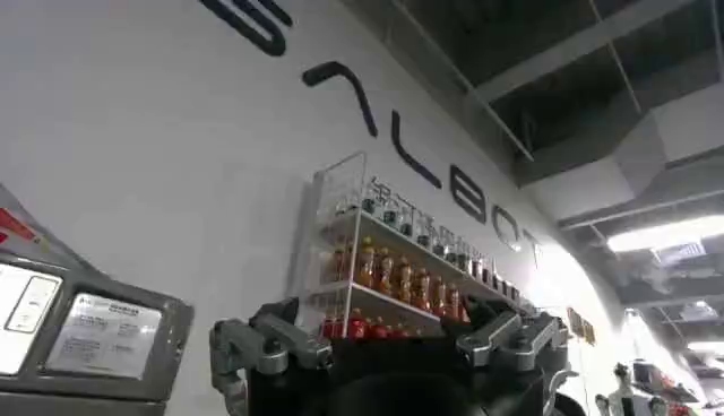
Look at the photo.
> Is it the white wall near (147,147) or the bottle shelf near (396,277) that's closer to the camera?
white wall
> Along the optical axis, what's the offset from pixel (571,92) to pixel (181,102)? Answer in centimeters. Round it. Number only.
-158
